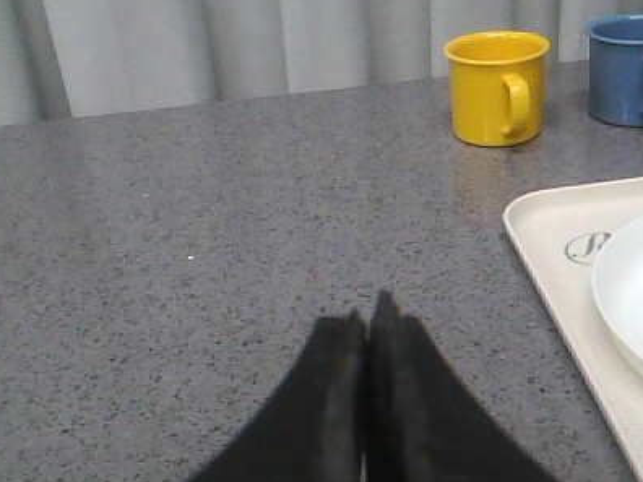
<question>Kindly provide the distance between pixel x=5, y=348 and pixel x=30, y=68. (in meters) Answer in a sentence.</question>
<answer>Going straight from pixel x=5, y=348 to pixel x=30, y=68 covers 0.373 m.</answer>
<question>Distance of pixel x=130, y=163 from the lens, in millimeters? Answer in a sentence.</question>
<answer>Looking through the camera, pixel x=130, y=163 is about 626 mm away.</answer>
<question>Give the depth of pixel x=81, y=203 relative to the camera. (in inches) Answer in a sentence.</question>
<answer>The camera is separated from pixel x=81, y=203 by 22.4 in.</answer>
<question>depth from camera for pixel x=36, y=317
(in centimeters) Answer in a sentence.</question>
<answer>From the viewpoint of this photo, pixel x=36, y=317 is 44.7 cm away.</answer>
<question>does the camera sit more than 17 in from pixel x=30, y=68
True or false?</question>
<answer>True.</answer>
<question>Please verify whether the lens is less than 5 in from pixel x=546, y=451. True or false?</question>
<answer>False.</answer>
